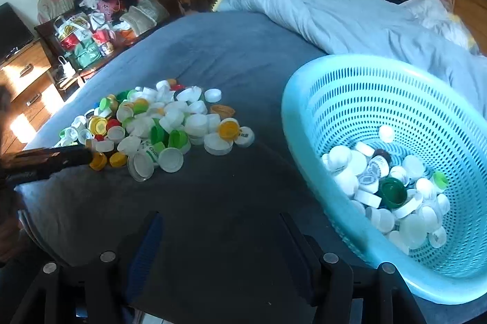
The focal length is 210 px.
If the light blue basket @ (339, 98) were picked up and set down at the white cap @ (170, 159), it would have traveled across the image to the left.
Toward the light blue basket @ (339, 98), the white cap @ (170, 159) must move in the image in this vertical direction: up.
